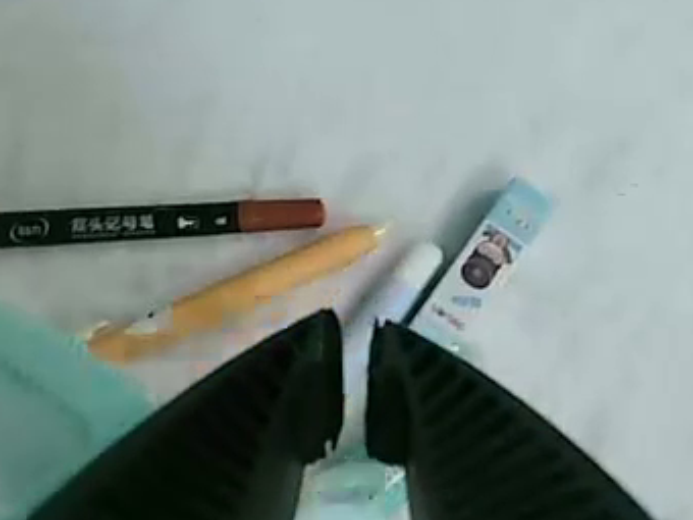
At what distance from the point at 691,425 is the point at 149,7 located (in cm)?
21.4

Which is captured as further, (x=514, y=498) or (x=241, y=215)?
(x=241, y=215)

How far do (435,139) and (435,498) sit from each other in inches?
7.81

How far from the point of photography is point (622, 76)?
291 mm

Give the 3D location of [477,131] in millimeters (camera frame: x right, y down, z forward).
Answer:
(42, -41, 289)

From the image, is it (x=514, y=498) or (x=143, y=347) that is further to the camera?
(x=143, y=347)

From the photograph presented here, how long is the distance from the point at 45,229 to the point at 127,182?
1.07 inches

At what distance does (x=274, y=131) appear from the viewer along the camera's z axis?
11.39 inches

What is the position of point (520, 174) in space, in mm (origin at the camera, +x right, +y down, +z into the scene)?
(55, -27, 286)

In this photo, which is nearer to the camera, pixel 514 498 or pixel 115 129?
pixel 514 498

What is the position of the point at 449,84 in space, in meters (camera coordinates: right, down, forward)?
(0.033, -0.056, 0.291)

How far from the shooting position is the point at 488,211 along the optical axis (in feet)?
0.938

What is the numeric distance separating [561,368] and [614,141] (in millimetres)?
74

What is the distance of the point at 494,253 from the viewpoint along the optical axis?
0.275m

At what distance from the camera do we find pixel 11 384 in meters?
0.278

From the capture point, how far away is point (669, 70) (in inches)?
11.45

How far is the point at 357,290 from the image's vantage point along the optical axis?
0.283 m

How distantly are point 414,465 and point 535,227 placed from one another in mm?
177

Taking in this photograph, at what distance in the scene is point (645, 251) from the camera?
0.928 feet

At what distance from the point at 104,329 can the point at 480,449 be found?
19.3cm

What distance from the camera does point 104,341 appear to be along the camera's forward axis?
0.281 metres
